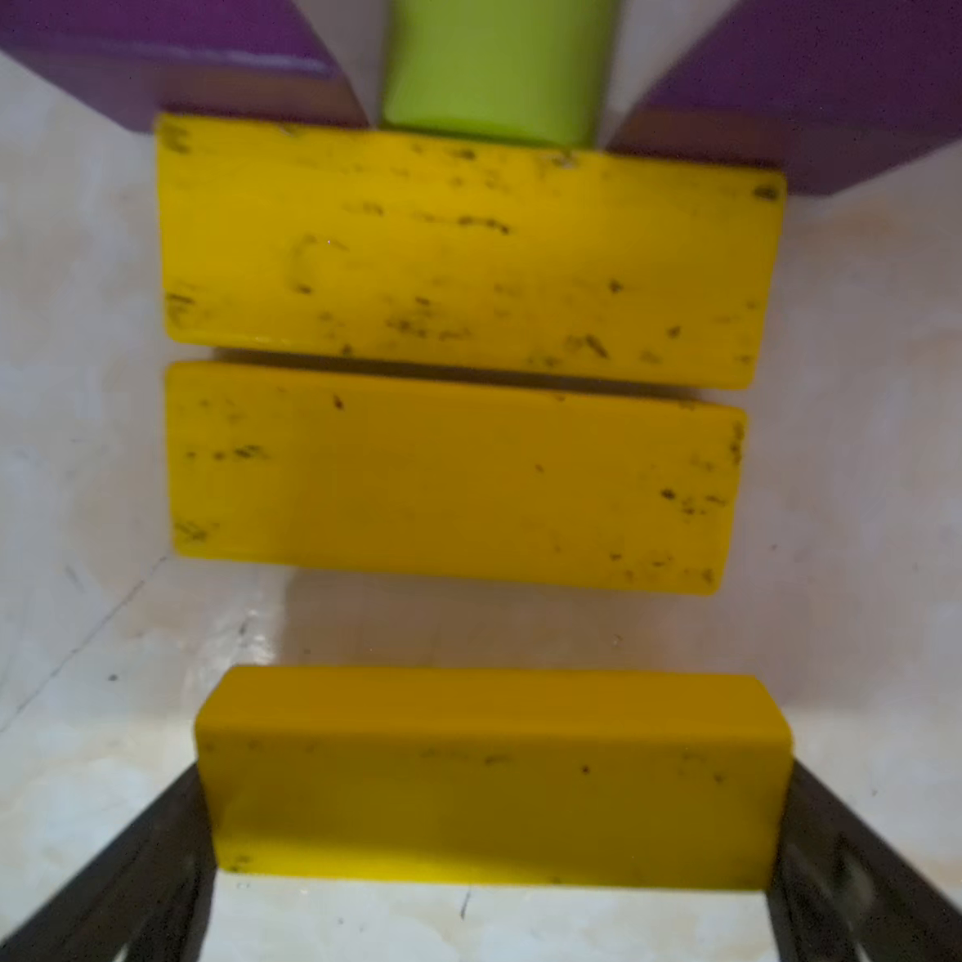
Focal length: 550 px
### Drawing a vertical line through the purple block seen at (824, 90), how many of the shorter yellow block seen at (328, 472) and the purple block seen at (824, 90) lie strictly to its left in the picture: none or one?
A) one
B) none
A

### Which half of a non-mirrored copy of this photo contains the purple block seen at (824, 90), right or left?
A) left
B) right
B

